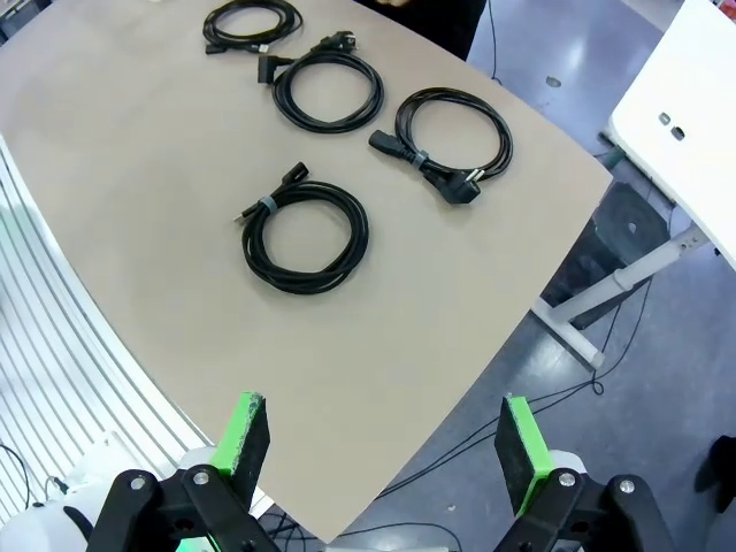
Estimate the distance from the camera to the point at (x=519, y=430). Measure in millimetres. -> It's about 108 millimeters away.
So how far away from us is the point at (x=623, y=219) in this picture? Measure in millimetres. -> Depth: 1036 millimeters.
What distance is there between the point at (x=503, y=222) and the point at (x=260, y=508)? Measure in millimetres. -> Roughly 488 millimeters in a straight line.
distance from camera to the point at (x=458, y=61)? Measure in millimetres. -> Roughly 560 millimeters.
